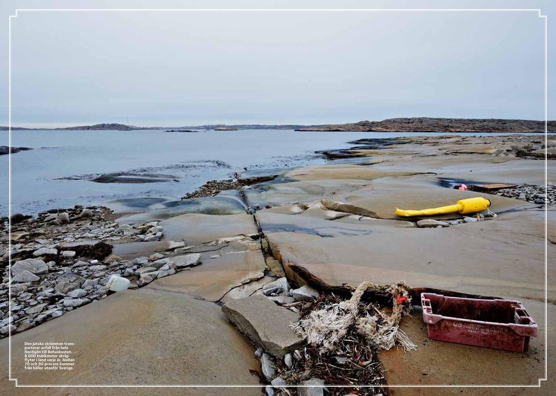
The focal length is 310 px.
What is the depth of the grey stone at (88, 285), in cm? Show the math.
Opposite edges: (82, 284), (97, 284)
Physical size ≈ 21.7 cm
Apparent size = 97 - 82 = 15 px
Depth = focal length × physical size / apparent size = 310 × 21.7 / 15 = 448.5 cm
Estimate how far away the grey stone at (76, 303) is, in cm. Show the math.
Opposite edges: (62, 302), (90, 301)
Physical size ≈ 34.7 cm
Apparent size = √((90 - 62)² + (302 - 301)²) = 28 px
Depth = focal length × physical size / apparent size = 310 × 34.7 / 28 = 384.2 cm
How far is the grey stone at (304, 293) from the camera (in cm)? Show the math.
Opposite edges: (290, 294), (317, 291)
Physical size ≈ 30.7 cm
Apparent size = √((317 - 290)² + (294 - 291)²) = 27 px
Depth = focal length × physical size / apparent size = 310 × 30.7 / 27 = 352.5 cm
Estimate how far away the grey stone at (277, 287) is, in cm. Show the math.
Opposite edges: (262, 291), (289, 285)
Physical size ≈ 35.1 cm
Apparent size = √((289 - 262)² + (291 - 285)²) = 28 px
Depth = focal length × physical size / apparent size = 310 × 35.1 / 28 = 388.6 cm
